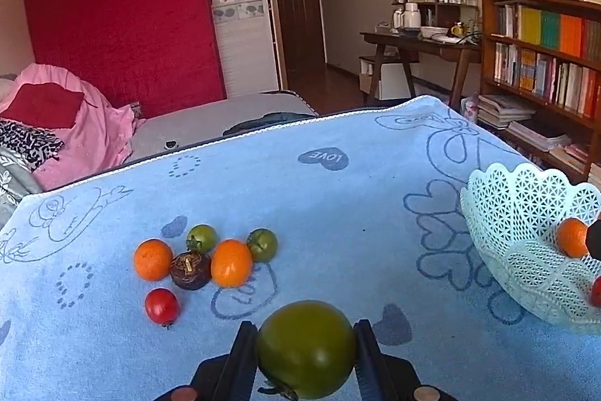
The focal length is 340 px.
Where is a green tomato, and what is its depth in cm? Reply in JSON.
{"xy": [306, 349], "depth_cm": 10.4}
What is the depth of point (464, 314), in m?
0.247
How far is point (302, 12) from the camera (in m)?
4.600
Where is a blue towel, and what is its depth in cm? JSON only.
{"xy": [85, 376], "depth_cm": 22.0}
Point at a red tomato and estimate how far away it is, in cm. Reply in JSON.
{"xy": [162, 306], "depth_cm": 25.5}
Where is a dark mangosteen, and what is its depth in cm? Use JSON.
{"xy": [190, 268], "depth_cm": 28.5}
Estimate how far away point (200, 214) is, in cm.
38.0
